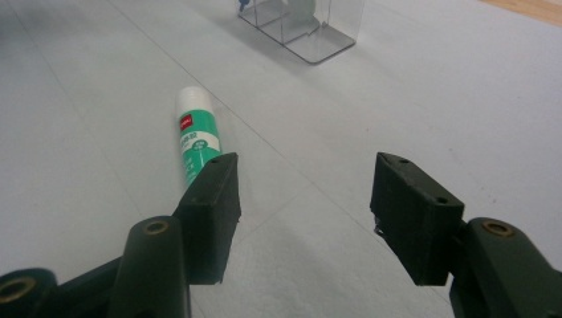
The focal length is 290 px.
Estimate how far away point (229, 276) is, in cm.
15.0
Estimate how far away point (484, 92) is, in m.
0.227
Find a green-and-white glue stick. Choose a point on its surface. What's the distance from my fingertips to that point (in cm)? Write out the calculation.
Where the fingertips would meet: at (303, 175), depth ≈ 11.2 cm
Green-and-white glue stick: at (199, 143), depth ≈ 17.1 cm
Forward = object depth − fingertip depth = 17.1 − 11.2 = 5.9 cm
Right of the fingertips ≈ -5.7 cm
Down from the fingertips ≈ -1.5 cm
Total distance = √(forward² + right² + down²) = √(5.9² + (-5.7)² + (-1.5)²) = 8.3 cm
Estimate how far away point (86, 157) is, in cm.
20.1
